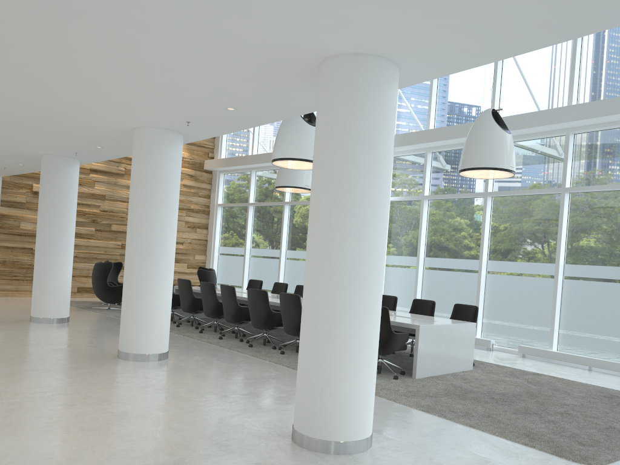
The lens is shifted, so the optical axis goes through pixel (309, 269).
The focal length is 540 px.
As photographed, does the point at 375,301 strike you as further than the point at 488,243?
No

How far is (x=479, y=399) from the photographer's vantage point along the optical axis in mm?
6325

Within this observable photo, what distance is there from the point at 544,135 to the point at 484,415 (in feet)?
21.8

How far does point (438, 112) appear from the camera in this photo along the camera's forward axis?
40.2ft

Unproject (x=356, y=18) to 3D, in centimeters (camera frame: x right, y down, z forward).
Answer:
(31, -166, 355)

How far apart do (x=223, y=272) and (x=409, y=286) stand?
7.24 m

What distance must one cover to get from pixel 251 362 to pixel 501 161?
4.80 m

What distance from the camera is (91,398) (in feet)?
17.1

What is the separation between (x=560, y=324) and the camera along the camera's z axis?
994 centimetres

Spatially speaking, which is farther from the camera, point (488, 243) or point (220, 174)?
point (220, 174)

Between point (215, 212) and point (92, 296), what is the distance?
472cm

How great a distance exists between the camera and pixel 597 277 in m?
9.49

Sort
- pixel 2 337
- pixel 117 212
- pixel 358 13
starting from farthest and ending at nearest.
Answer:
pixel 117 212
pixel 2 337
pixel 358 13

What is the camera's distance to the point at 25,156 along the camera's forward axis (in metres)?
10.3

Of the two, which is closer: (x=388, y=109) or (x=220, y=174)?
(x=388, y=109)

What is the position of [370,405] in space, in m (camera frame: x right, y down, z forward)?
(0.48, 1.09, 4.31)

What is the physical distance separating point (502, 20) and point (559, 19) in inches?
13.3

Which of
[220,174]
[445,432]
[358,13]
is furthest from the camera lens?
[220,174]

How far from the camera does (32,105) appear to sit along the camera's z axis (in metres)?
6.43

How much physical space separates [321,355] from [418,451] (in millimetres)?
1146

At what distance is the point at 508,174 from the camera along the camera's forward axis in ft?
27.7

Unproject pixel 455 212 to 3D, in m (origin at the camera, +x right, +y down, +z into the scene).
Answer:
(3.19, -1.25, 11.80)

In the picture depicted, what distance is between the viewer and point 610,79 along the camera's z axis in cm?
950
